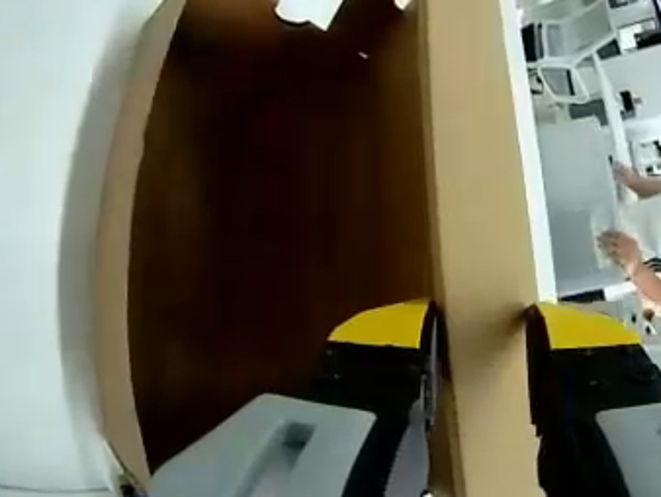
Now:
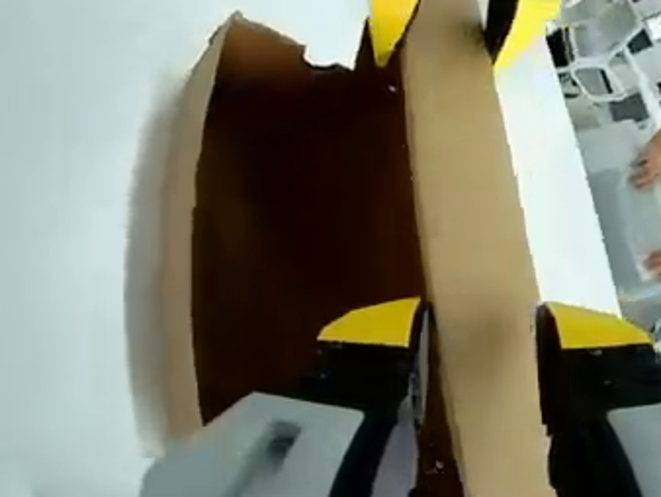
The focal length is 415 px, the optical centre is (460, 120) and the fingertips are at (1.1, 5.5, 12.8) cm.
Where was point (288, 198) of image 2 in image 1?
[240, 164]
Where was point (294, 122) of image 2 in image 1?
[258, 84]
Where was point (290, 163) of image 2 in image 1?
[247, 127]
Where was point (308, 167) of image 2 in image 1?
[266, 133]
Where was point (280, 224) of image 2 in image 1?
[228, 191]
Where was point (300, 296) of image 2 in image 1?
[250, 274]
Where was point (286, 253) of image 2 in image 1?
[231, 222]
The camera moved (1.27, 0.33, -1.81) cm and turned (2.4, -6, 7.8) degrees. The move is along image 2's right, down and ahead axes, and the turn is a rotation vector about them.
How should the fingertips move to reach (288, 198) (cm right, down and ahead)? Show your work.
Same point in image 1: (240, 164)
Lens distortion: too large to triangulate
Depth by eye ≈ 29.2 cm
Right of the camera ≈ -13.1 cm
Down from the camera ≈ 5.9 cm
Offset = (right, down, depth) - fingertips = (-13.1, 5.9, 29.2) - (1.1, 5.5, 12.8) = (-14.2, 0.4, 16.4) cm
If I closed now, would that point be between the fingertips? no
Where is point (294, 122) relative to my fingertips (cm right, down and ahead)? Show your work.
Same point in image 1: (258, 84)
Lens distortion: too large to triangulate
Depth by eye ≈ 30.0 cm
Right of the camera ≈ -12.7 cm
Down from the camera ≈ 0.1 cm
Offset = (right, down, depth) - fingertips = (-12.7, 0.1, 30.0) - (1.1, 5.5, 12.8) = (-13.8, -5.4, 17.2) cm
If I closed now, would that point be between the fingertips? no
